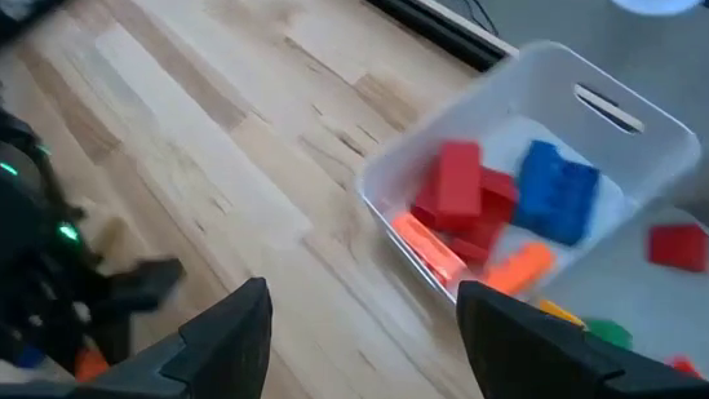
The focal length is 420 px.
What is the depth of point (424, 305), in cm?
33.8
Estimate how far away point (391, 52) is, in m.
0.447
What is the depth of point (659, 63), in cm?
134.4
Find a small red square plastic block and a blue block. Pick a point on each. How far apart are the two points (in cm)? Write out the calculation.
Small red square plastic block: pixel (679, 242), depth: about 30.8 cm
Blue block: pixel (557, 181), depth: about 32.7 cm
Difference in the image plane: about 9.4 cm
Depth difference = 32.7 - 30.8 = 1.9 cm
Straight-line distance = sqrt(difference in the image plane^2 + depth difference^2) = sqrt(9.4^2 + 1.9^2) = 9.6 cm
